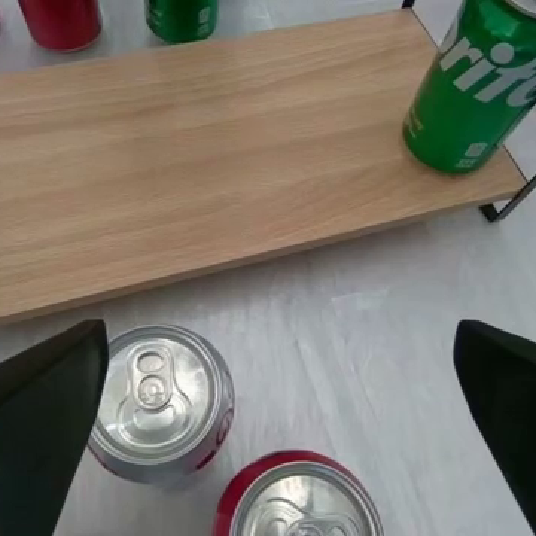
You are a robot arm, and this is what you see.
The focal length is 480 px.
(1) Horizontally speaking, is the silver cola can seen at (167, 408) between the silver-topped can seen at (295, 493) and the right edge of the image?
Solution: no
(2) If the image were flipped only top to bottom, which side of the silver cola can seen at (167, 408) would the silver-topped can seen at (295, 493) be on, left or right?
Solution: right
